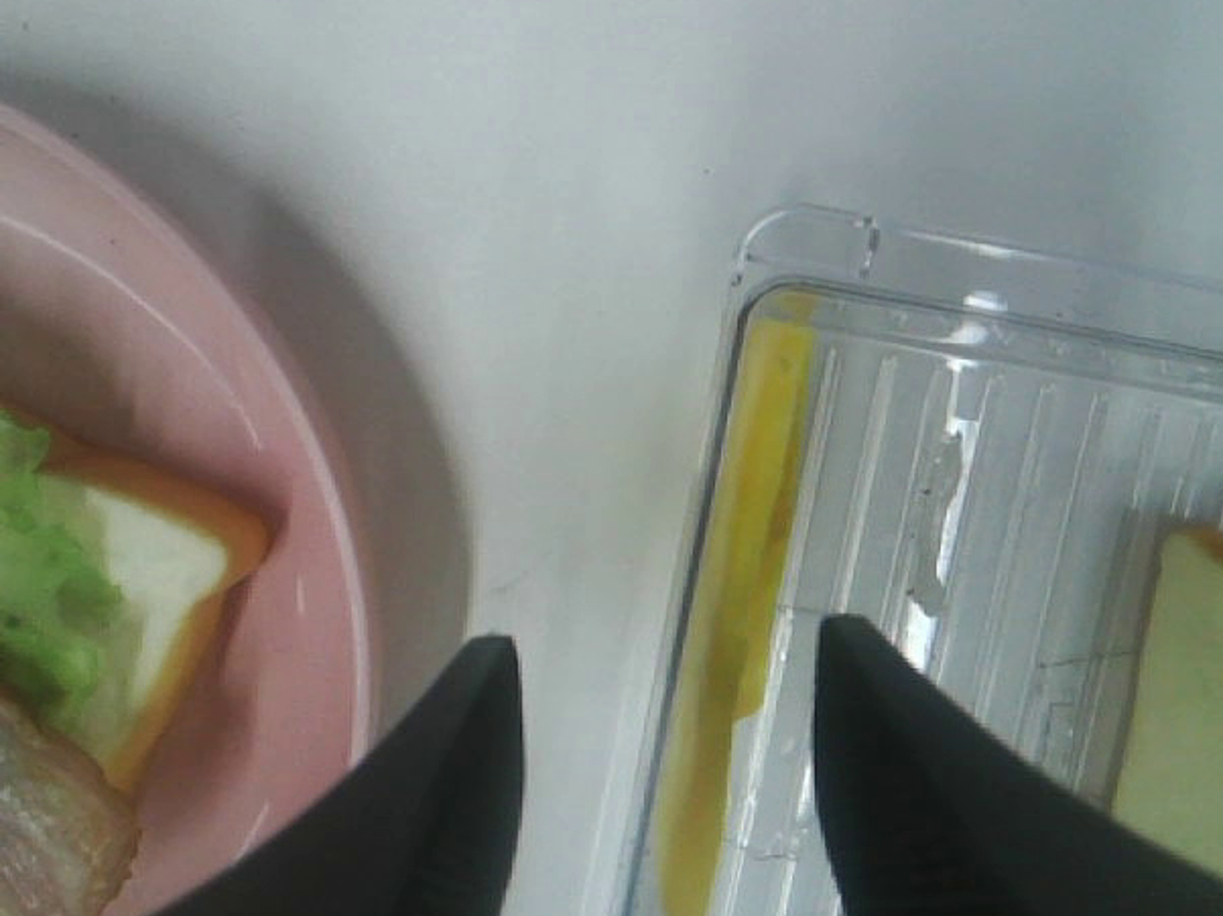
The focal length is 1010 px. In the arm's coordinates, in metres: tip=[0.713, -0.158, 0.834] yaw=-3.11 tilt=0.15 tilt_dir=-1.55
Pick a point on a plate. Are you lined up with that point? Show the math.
Plate: pixel (129, 346)
Spot straight below the gripper: (639, 492)
Error right in the image ≈ -0.097 m
Error up in the image ≈ 0.030 m
Image right, in the arm's axes = (cos(yaw), sin(yaw)) = (cos(-3.11), sin(-3.11)) = (-1.000, -0.032)
Image up, in the arm's axes = (-sin(yaw), cos(yaw)) = (0.032, -1.000)
Move = error right × image right + error up × image up = -0.097 × (-1.000, -0.032) + 0.030 × (0.032, -1.000) = (0.098, -0.027) m
Goal = tip + move = (0.713, -0.158) + (0.098, -0.027) = (0.811, -0.185) m
Distance to move = √(0.098² + (-0.027)²) = 0.102 m
Lined up (within 0.02 m)? 0.102 ≥ 0.02, so no
